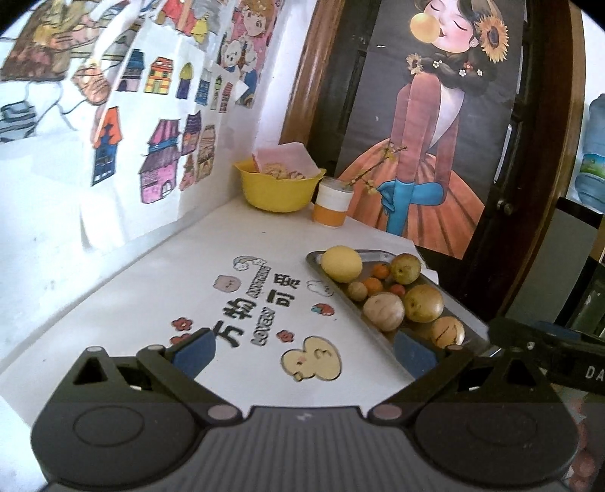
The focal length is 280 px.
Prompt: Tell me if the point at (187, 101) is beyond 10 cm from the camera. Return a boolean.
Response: True

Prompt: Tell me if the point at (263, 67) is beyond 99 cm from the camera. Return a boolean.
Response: False

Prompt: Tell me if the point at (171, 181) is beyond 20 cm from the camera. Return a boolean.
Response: True

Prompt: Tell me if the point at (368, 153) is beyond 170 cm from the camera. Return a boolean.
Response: False

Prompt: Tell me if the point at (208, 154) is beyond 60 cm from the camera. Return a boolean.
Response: False

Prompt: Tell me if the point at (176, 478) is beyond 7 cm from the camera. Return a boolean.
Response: False

